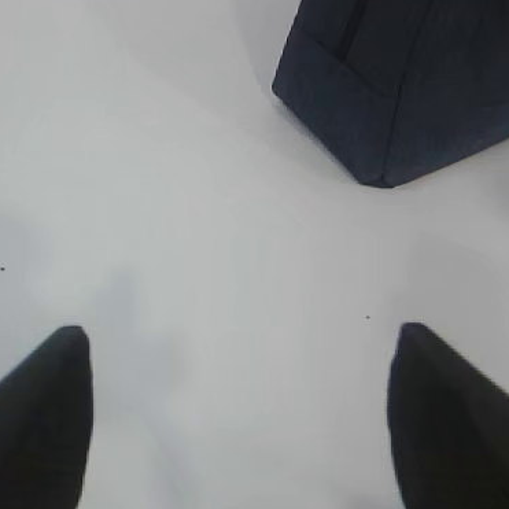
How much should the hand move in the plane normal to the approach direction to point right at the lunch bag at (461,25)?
right 12.6 cm, up 2.8 cm
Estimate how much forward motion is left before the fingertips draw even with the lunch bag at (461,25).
29.1 cm
